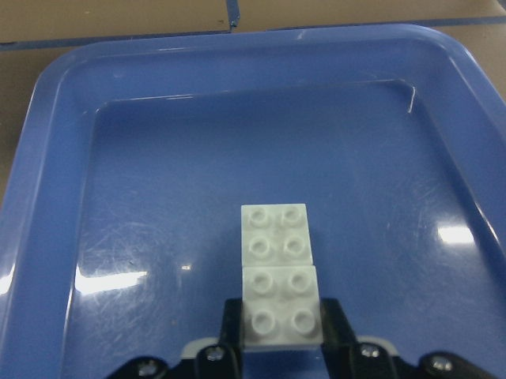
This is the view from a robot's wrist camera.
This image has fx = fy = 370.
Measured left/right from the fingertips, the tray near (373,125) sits 7 centimeters right.
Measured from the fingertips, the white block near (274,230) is 4 centimeters away.
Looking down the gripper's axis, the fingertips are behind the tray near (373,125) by 9 centimeters.
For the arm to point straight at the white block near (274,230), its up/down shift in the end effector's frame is 4 centimeters up.
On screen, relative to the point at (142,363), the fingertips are higher.
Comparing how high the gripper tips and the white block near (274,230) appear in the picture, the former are lower.
